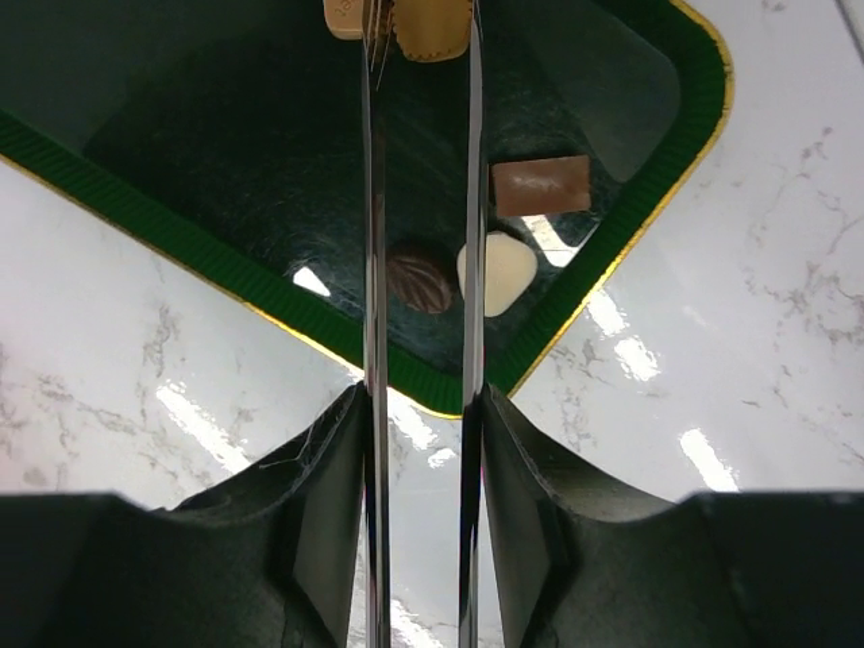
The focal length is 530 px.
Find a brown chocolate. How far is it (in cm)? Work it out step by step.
Location: (554, 185)
Edge pixels: (495, 191), (589, 182)
Span in the image = √((589 - 495)² + (191 - 182)²) = 94 px
Real span ≈ 3.6 cm
Depth = focal length · real span / span in the image = 530 · 3.6 / 94 = 20.3 cm
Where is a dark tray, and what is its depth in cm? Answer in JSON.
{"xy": [196, 120], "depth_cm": 21.8}
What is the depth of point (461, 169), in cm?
21.9
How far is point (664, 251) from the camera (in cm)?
22.8
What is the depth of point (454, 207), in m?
0.224
